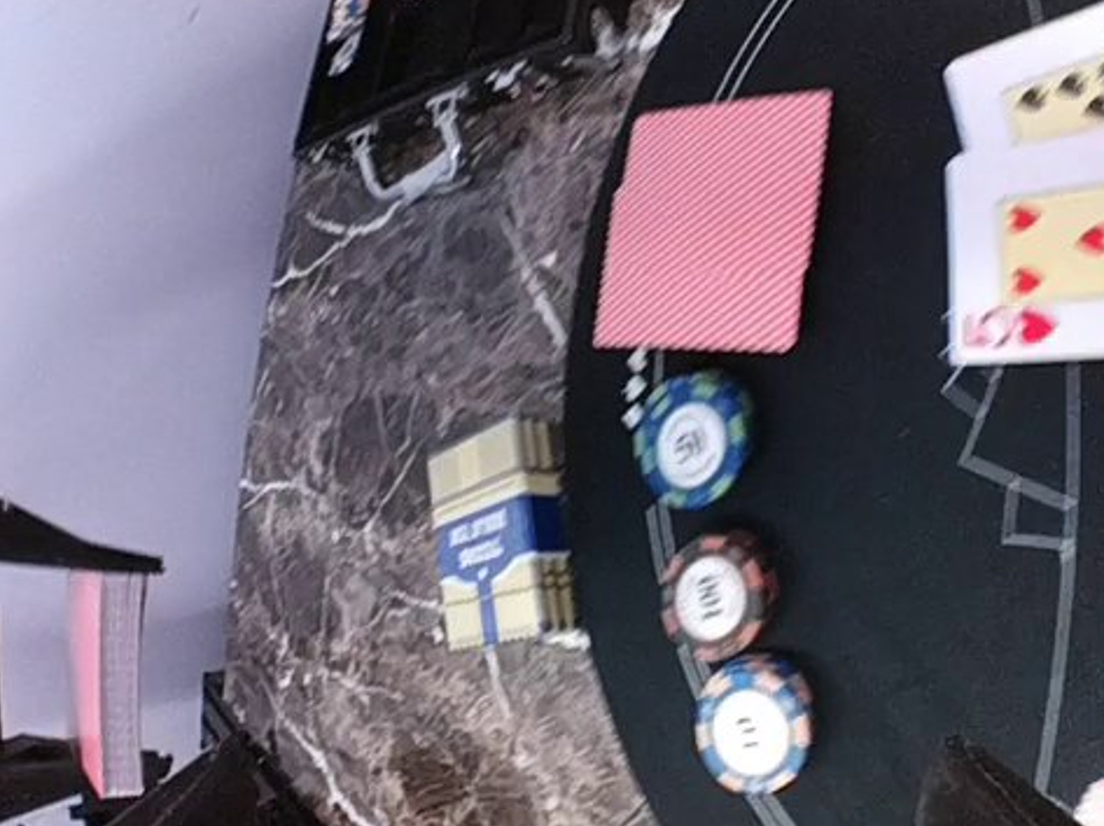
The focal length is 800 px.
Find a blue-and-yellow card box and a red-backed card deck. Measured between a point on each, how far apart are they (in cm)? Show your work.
Blue-and-yellow card box: at (495, 486), depth ≈ 32.6 cm
Red-backed card deck: at (717, 199), depth ≈ 26.9 cm
Gap in the image plane ≈ 13.3 cm
Depth gap = 32.6 − 26.9 = 5.7 cm
Straight-line distance = √(gap in the image plane² + depth gap²) = √(13.3² + 5.7²) = 14.5 cm
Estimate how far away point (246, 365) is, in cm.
64.3
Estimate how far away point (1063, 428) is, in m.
0.19
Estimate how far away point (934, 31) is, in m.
0.22
